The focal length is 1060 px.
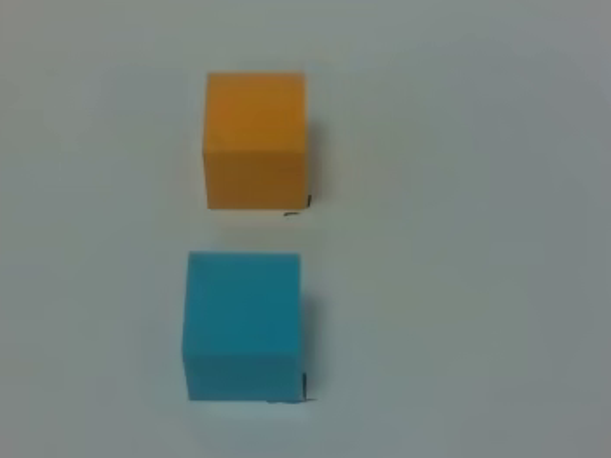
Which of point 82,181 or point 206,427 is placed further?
point 82,181

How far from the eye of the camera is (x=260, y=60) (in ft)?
1.62

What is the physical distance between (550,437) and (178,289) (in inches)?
6.00

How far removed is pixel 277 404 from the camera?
0.39 m

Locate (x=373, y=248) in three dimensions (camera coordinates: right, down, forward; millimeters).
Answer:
(28, 8, 436)

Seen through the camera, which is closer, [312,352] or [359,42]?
[312,352]

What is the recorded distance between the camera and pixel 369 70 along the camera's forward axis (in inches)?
19.38

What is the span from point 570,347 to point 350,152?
0.12 m

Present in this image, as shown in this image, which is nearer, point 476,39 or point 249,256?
point 249,256

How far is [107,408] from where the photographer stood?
0.39 metres

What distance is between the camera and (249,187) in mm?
431

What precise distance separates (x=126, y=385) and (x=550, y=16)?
0.27m

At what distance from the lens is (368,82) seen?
488 mm

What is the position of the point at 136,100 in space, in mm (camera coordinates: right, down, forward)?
(-76, -58, 478)

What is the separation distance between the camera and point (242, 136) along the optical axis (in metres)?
0.41

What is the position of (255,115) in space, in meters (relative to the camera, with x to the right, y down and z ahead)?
(-0.020, -0.045, 0.421)

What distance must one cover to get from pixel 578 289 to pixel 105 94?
0.22 m

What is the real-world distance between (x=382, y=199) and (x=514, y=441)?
0.384 ft

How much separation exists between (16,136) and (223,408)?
0.16 m

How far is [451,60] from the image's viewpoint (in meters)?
0.50

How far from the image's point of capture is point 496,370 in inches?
15.92
